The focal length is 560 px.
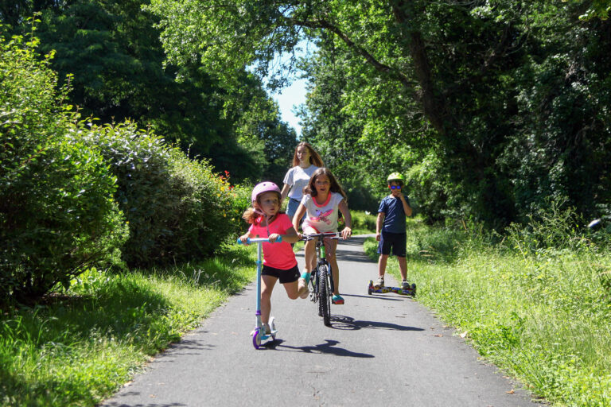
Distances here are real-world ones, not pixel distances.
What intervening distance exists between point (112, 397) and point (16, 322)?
5.85 ft

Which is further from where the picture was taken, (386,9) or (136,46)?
(136,46)

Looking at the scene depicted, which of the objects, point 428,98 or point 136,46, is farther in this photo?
point 136,46

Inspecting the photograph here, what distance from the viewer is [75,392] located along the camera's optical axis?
376 cm

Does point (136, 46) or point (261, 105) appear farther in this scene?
point (136, 46)

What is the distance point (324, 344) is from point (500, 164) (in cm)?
1226

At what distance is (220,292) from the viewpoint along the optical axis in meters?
8.58

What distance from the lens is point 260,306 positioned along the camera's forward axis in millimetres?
5781

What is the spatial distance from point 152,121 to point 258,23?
15585mm

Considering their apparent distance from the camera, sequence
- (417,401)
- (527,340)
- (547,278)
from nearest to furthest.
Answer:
(417,401), (527,340), (547,278)

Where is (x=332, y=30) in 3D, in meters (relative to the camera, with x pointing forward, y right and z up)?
(18.58, 0.88, 5.73)

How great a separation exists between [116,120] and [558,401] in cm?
2859

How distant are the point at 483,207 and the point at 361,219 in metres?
53.0

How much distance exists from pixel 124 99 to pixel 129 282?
24991 millimetres

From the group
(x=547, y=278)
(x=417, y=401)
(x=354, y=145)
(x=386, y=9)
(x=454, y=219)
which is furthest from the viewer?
(x=354, y=145)

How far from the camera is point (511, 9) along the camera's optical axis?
581 inches

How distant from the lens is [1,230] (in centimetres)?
548

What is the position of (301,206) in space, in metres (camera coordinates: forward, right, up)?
(7.30, -0.05, -0.04)

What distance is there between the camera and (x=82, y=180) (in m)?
6.23

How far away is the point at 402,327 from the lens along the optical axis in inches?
269

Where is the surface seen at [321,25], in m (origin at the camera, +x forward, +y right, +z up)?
(18.20, 0.50, 5.77)

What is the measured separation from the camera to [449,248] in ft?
51.1

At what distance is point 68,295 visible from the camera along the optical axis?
7086mm
